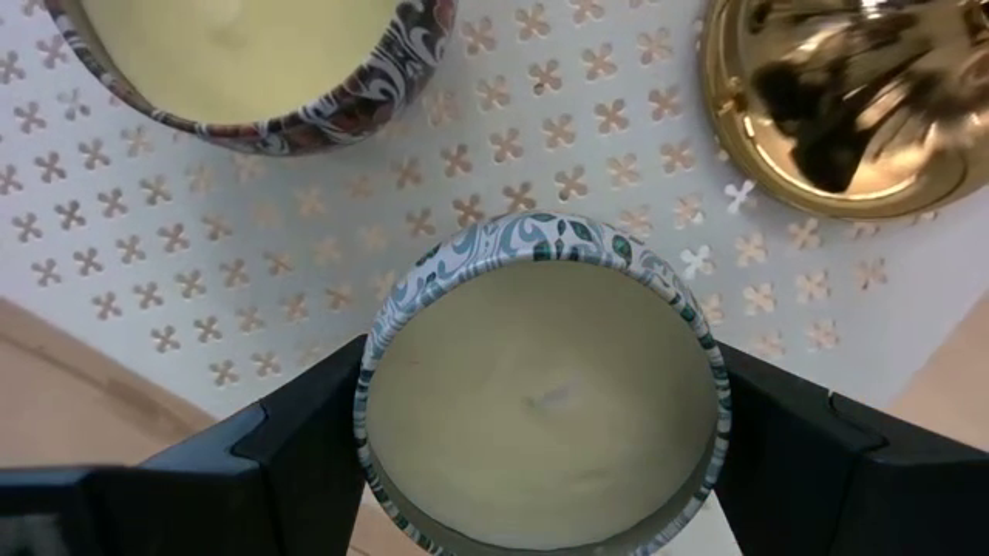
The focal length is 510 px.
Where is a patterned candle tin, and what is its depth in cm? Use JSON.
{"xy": [544, 380], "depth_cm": 8.6}
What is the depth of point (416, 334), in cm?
8.0
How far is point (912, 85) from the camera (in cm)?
8.7
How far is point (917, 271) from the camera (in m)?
0.103
